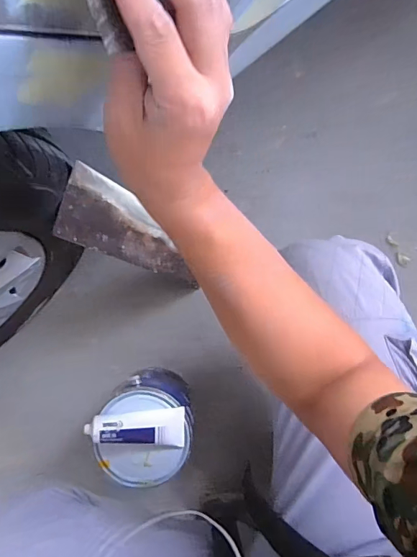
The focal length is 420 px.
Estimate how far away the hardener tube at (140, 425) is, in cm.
62.1
